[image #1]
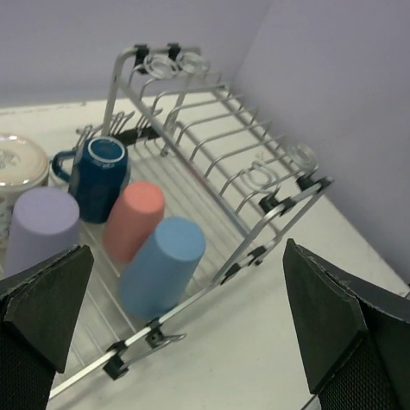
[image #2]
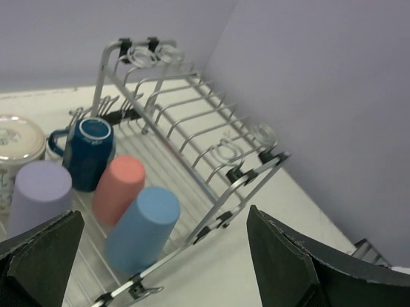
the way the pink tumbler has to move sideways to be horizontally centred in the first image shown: right.
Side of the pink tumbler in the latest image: left.
